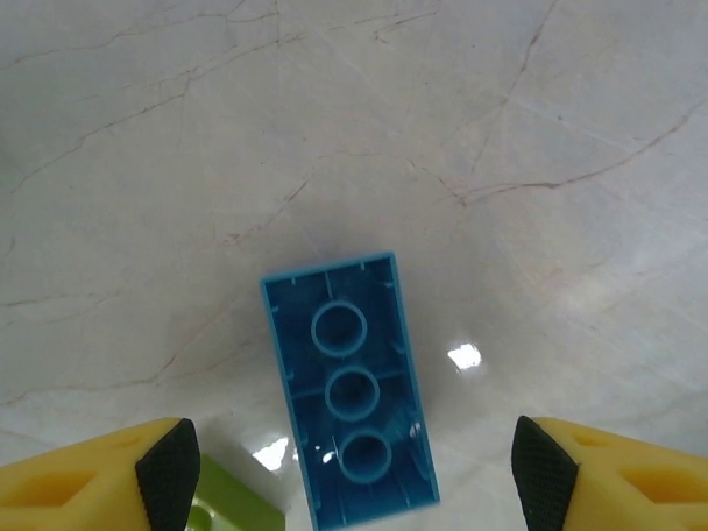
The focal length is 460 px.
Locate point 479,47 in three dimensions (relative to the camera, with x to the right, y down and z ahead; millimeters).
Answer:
(35, -62, 129)

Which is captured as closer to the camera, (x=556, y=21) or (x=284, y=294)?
(x=284, y=294)

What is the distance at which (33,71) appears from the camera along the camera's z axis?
0.373 feet

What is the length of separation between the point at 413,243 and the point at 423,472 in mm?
60

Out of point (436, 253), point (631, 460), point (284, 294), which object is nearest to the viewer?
point (631, 460)

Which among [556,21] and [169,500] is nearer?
[169,500]

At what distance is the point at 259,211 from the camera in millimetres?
124

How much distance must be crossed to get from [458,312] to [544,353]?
0.031 metres

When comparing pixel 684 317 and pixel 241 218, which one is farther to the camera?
pixel 684 317

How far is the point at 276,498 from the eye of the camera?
13.0cm

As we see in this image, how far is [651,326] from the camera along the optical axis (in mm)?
142

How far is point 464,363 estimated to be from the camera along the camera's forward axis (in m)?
0.135

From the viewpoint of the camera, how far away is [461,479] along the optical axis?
137mm

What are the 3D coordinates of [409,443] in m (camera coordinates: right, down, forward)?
(0.014, 0.045, 0.116)

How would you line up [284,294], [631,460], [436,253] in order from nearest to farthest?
1. [631,460]
2. [284,294]
3. [436,253]

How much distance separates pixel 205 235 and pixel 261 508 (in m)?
0.076

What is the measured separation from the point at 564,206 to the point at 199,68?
110 mm

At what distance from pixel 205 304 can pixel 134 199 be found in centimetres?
3.3

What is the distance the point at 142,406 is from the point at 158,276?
0.118 ft

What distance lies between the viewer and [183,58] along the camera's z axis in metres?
0.118

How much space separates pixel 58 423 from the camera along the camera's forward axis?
4.74 inches

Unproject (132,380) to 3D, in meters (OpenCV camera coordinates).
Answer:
(-0.060, 0.031, 0.122)

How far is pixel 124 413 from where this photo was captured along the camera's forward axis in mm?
123
